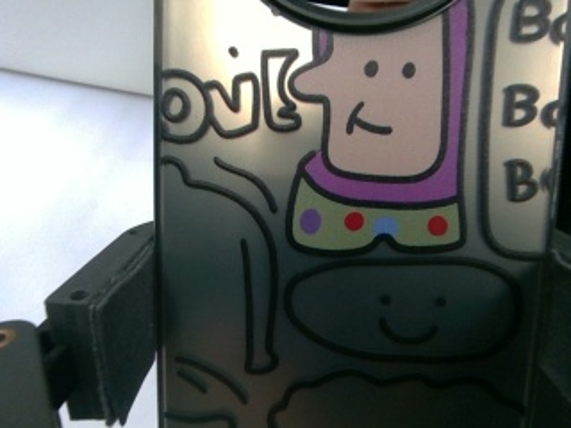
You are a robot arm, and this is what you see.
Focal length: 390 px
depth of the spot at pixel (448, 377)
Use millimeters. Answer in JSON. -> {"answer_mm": 76}
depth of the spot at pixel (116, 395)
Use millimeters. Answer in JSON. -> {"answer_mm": 66}
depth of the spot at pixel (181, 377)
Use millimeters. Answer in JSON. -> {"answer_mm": 82}
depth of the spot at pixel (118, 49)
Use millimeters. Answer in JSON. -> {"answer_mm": 268}
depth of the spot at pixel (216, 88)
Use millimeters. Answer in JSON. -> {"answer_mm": 73}
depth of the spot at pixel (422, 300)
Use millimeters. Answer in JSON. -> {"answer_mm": 75}
